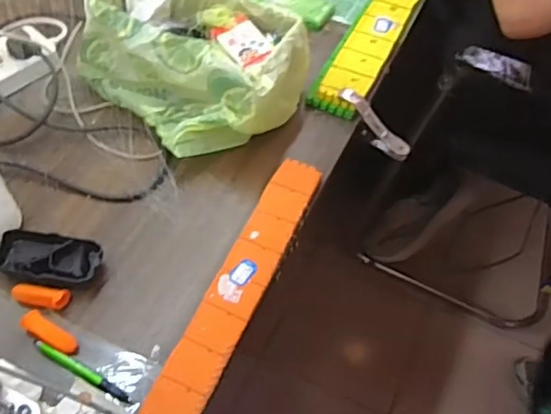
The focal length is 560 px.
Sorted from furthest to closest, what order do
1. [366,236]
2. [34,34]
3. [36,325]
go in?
[366,236] > [34,34] > [36,325]

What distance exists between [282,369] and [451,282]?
0.450 meters

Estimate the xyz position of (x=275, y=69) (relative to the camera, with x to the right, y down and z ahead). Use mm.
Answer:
(-1, -158, 675)

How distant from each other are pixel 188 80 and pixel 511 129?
0.605m

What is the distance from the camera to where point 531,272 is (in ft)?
4.036

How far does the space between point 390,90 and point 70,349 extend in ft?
2.889

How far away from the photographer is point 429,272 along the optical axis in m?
1.353

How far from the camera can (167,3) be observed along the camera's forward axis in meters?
0.773

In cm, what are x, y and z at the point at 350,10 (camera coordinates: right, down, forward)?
(11.2, -29.6, 90.2)

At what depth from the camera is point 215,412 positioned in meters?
1.247

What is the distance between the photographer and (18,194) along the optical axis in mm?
660

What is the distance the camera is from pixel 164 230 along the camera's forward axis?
0.646 m

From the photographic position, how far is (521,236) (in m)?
1.230

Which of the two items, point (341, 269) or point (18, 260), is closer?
point (18, 260)

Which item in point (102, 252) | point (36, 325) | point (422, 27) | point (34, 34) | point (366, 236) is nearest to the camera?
point (36, 325)

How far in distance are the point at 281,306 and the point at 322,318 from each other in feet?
0.352

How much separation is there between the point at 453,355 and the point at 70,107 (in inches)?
35.99

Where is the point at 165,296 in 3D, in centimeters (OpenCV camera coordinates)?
(-12.2, 10.0, 60.9)

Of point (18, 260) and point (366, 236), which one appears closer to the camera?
point (18, 260)

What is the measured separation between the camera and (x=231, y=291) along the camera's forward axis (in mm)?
587

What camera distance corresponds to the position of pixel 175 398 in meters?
0.512

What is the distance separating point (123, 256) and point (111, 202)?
0.260 ft

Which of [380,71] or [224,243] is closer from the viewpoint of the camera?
[224,243]
